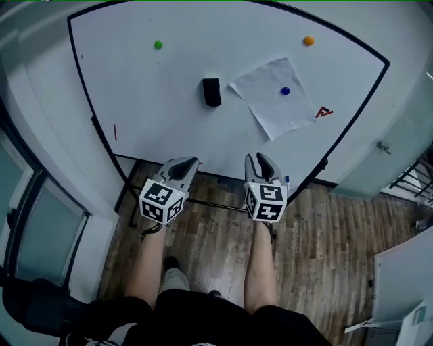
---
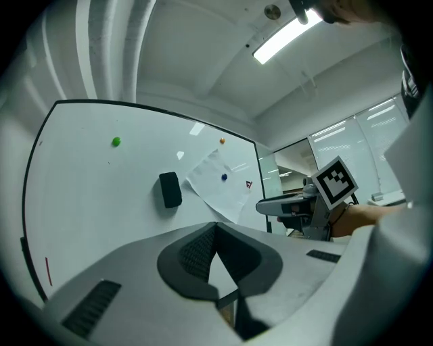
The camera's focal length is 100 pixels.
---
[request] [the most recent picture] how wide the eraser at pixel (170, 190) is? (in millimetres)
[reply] 57 mm
